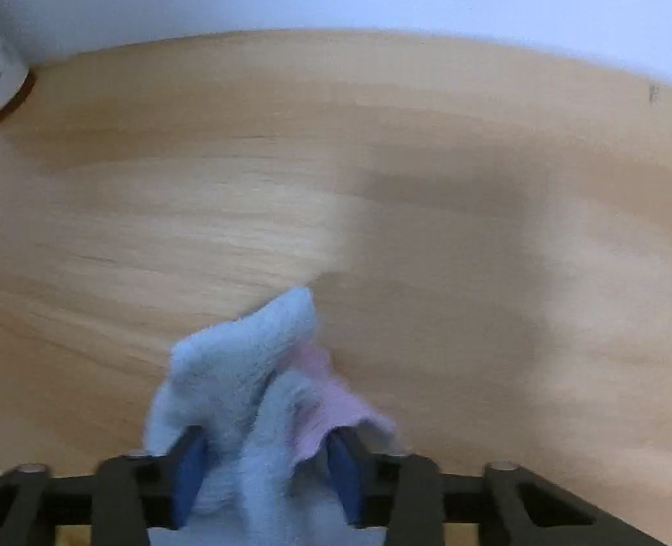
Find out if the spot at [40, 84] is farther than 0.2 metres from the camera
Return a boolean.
True
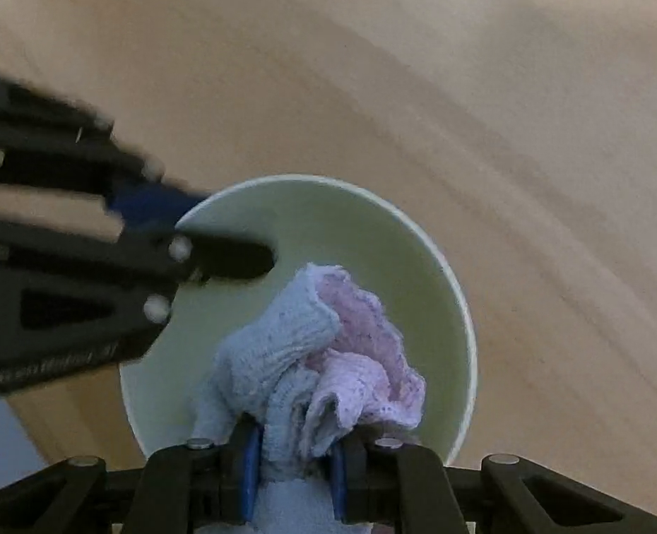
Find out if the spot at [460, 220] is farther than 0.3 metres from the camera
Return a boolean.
False
